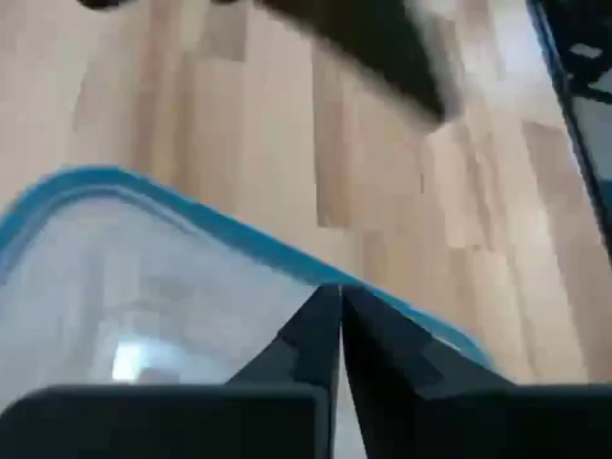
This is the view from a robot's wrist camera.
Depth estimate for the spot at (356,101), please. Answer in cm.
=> 29.9cm
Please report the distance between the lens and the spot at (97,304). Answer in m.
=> 0.200m
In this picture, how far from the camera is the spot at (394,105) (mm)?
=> 308mm
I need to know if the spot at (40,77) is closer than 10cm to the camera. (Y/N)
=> N
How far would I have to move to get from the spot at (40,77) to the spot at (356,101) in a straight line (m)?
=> 0.199m
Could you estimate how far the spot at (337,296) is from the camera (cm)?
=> 9.5cm
